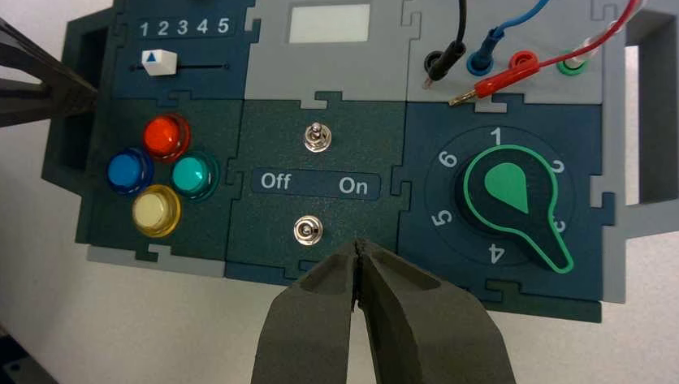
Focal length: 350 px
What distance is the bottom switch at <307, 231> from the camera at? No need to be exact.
0.20 m

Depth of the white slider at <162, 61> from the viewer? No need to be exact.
0.21 m

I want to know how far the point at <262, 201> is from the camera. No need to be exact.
0.20 m

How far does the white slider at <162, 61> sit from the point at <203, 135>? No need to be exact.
0.05 m

